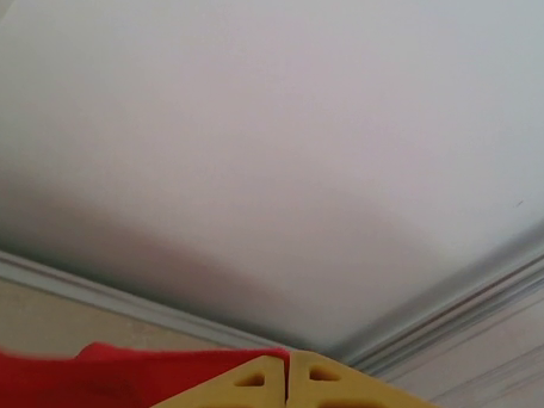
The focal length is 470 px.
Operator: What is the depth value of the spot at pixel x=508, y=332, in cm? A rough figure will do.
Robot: about 88 cm
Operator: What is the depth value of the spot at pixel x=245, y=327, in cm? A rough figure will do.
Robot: about 100 cm
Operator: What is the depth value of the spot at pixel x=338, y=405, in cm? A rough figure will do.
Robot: about 7 cm
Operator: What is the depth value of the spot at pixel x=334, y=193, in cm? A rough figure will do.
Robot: about 76 cm
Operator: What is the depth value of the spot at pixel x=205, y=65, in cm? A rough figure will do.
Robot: about 56 cm
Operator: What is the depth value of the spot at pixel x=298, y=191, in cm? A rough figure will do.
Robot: about 74 cm
